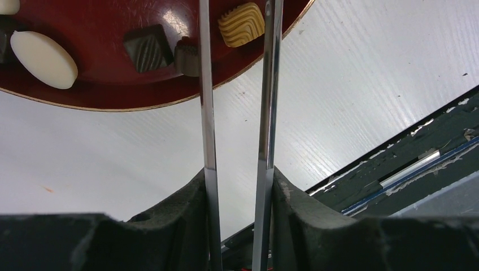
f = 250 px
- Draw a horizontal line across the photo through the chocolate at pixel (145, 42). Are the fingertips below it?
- Yes.
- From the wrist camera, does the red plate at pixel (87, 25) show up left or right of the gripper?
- Going by the photo, left.
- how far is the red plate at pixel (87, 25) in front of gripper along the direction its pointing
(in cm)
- It's 8.1 centimetres.
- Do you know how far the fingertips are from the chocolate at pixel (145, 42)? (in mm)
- 101 millimetres, roughly.
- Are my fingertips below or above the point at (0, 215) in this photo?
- In the photo, the fingertips are above the point at (0, 215).
